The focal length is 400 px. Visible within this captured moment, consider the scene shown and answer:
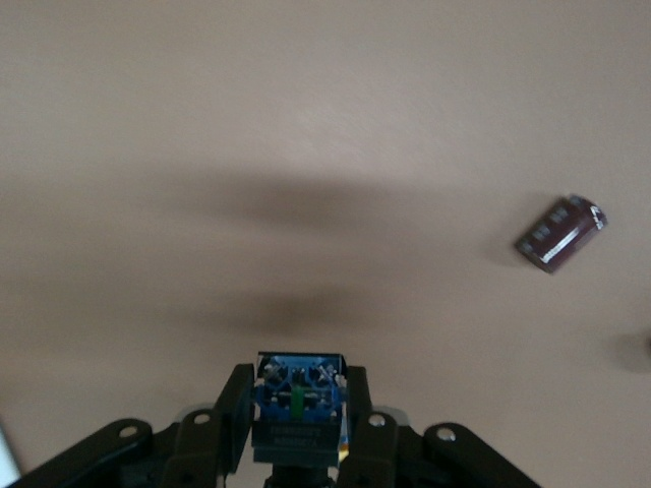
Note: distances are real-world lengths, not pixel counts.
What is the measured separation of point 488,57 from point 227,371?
0.989 ft

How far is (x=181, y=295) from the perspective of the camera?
0.995 feet

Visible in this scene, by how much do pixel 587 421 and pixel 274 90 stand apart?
0.36 metres

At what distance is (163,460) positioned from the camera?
107 mm

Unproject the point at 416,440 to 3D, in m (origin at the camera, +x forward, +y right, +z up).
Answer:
(0.114, 0.026, -0.057)

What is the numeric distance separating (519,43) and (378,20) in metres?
0.10

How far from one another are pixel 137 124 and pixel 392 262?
20.8 centimetres

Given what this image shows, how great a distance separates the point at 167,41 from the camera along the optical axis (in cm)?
26.6

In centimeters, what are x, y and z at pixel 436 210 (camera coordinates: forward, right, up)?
(28.5, 7.9, 2.5)

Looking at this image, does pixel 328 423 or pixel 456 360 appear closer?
pixel 328 423

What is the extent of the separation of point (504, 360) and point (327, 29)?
10.92 inches

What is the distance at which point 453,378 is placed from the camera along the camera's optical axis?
0.31 meters

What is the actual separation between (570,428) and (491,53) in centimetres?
29.9

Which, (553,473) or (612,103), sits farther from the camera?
(553,473)

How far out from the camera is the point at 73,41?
10.50 inches

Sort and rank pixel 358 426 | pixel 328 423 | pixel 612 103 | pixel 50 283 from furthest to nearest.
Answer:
pixel 50 283 > pixel 612 103 > pixel 328 423 > pixel 358 426

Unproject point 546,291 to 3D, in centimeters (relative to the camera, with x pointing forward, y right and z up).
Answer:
(29.6, 16.5, -3.5)

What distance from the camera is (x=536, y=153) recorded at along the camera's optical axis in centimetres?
27.5

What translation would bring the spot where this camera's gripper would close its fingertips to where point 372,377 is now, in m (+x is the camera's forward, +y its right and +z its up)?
(0.150, 0.046, -0.046)

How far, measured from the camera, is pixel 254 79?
269mm

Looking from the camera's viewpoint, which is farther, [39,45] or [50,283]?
[50,283]

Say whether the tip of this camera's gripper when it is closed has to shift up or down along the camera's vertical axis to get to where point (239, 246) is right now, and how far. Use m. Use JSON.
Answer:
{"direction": "up", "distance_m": 0.059}

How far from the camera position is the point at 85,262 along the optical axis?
30.0cm

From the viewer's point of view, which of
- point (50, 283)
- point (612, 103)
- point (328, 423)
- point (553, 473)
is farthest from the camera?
point (553, 473)

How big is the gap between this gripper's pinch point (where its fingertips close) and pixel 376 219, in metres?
0.15

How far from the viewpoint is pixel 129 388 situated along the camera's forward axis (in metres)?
0.32

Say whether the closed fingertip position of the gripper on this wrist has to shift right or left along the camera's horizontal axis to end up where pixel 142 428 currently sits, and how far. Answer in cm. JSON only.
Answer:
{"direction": "left", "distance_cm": 4.2}
